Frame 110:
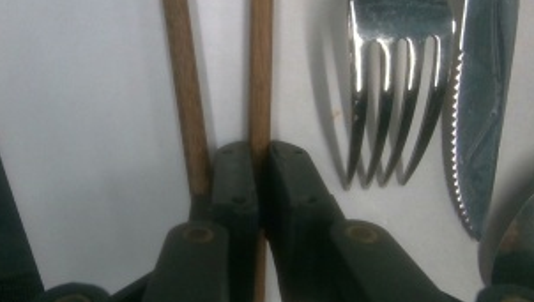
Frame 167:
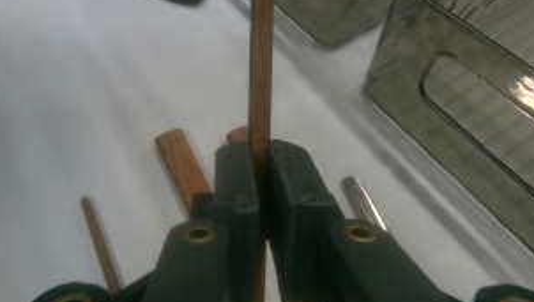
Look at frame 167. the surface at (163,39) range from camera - 254 mm.
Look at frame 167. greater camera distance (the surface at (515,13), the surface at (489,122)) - The surface at (515,13).
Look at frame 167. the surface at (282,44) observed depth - 257 mm.
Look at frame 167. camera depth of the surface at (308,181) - 84 mm.
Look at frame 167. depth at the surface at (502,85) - 159 mm.
